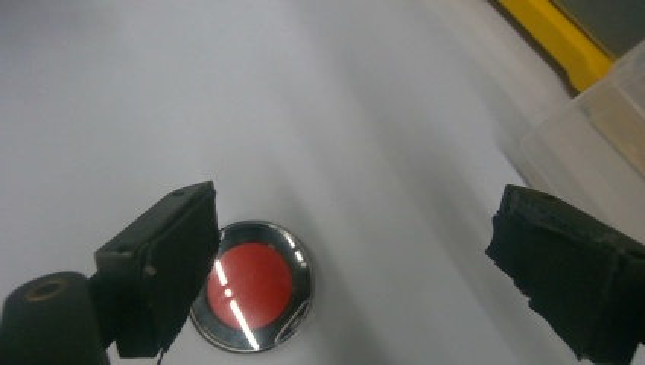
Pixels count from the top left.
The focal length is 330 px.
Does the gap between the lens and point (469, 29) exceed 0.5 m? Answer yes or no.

no

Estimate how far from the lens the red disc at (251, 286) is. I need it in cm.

It's roughly 15.9 cm from the lens.

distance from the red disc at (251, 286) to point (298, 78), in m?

It's about 0.128 m.

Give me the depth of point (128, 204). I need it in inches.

Depth: 6.9 in.

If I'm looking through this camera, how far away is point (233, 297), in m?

It's about 0.157 m away.

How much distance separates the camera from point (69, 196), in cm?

It's roughly 17.6 cm from the lens.

